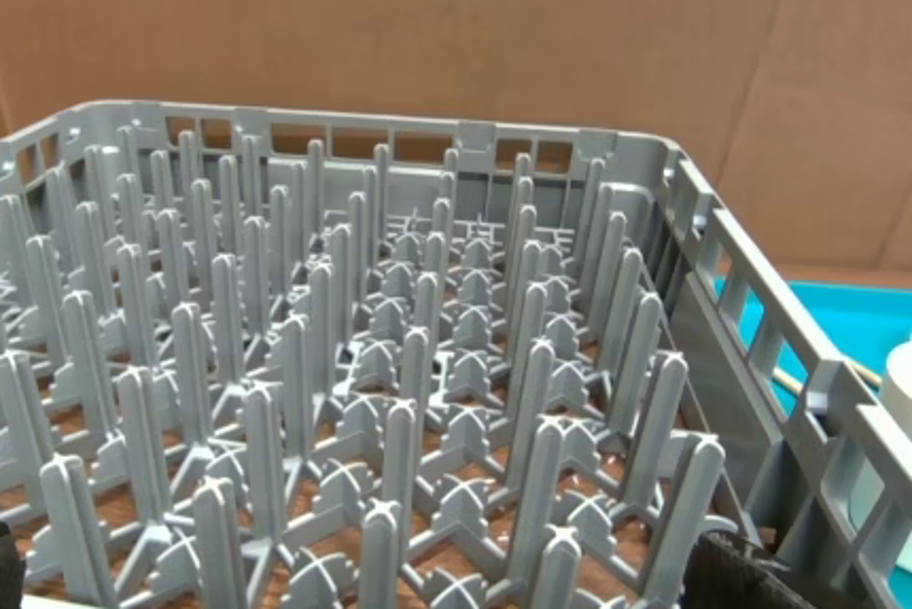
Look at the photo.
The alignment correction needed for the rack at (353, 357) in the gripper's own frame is 0.001 metres left and 0.133 metres down.
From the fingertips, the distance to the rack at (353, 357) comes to 0.321 metres.
